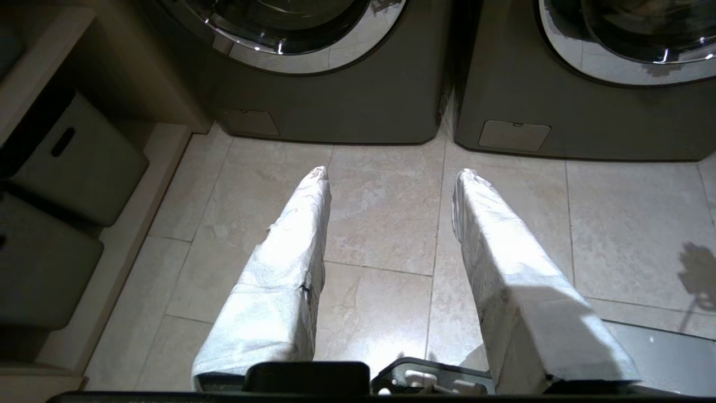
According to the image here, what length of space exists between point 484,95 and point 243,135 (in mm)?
734

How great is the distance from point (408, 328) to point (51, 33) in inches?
41.54

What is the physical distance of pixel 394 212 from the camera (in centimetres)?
100.8

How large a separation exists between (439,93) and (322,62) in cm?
31.1

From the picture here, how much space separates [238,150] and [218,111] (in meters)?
0.148

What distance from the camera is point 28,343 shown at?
0.894 m

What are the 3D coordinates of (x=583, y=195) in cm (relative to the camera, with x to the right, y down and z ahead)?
(59.8, -2.4, 96.2)

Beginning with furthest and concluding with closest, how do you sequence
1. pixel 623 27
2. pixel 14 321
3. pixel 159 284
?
pixel 159 284, pixel 14 321, pixel 623 27

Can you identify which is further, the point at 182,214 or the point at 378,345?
the point at 182,214

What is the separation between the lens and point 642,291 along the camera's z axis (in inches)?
32.98

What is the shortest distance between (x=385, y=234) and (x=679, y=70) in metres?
0.709

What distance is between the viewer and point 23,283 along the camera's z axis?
78.3 centimetres

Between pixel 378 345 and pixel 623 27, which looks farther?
pixel 378 345

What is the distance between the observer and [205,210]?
1079 millimetres

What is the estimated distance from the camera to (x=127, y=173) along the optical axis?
41.33 inches

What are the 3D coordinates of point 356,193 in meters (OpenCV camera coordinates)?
(-0.008, -0.029, 1.048)

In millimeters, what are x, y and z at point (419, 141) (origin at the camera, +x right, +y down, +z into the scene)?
(178, -184, 1070)

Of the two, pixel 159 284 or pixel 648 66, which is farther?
pixel 159 284

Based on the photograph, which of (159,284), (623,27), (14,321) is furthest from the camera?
(159,284)

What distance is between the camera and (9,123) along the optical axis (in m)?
0.701

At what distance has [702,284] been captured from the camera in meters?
0.829

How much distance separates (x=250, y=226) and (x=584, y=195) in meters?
0.920

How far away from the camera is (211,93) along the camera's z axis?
0.993 meters
